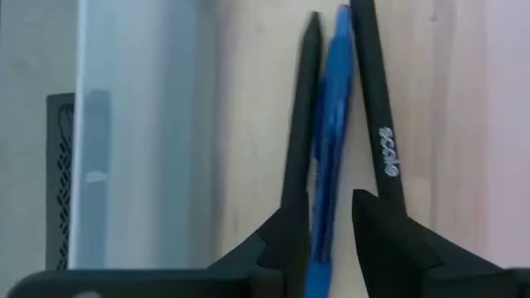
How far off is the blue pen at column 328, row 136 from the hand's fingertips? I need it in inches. About 1.0in.
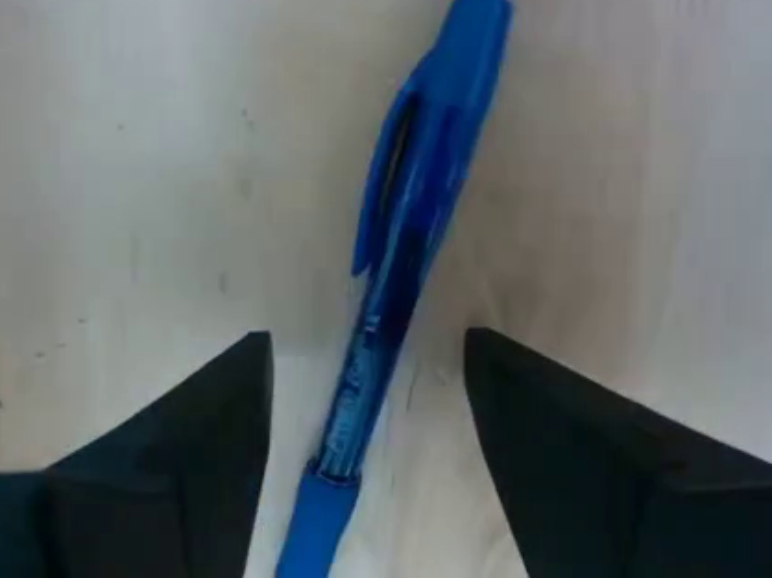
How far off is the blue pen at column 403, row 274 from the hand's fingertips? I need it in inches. About 0.8in.
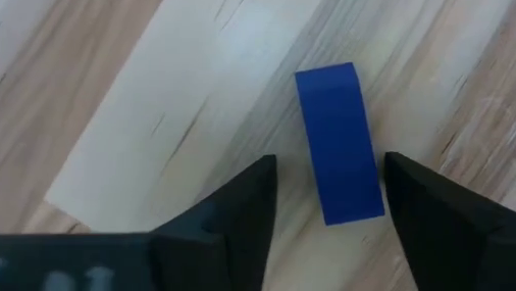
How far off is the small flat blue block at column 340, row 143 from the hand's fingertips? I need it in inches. About 0.5in.
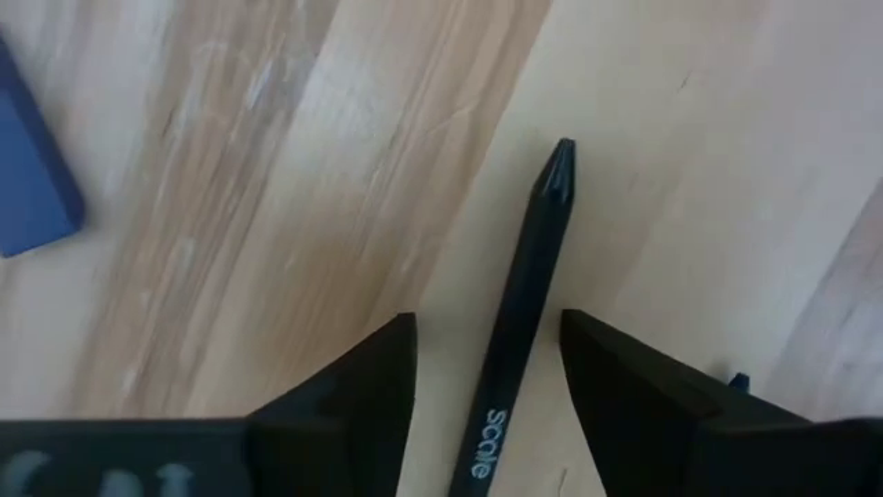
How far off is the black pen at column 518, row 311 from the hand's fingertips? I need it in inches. About 0.4in.
